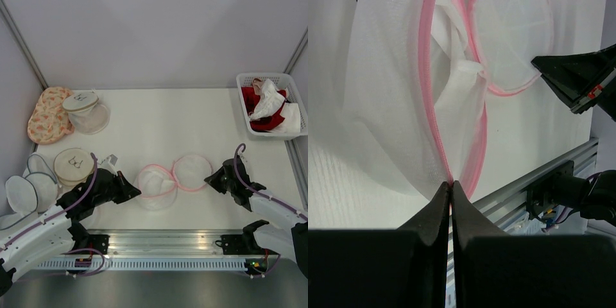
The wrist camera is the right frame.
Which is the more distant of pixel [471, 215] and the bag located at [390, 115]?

the bag located at [390, 115]

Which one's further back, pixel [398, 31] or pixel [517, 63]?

pixel [517, 63]

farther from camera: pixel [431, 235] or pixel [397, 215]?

pixel [397, 215]

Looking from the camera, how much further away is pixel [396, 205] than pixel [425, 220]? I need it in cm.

around 16.3 cm

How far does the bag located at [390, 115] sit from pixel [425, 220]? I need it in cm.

around 15.3 cm

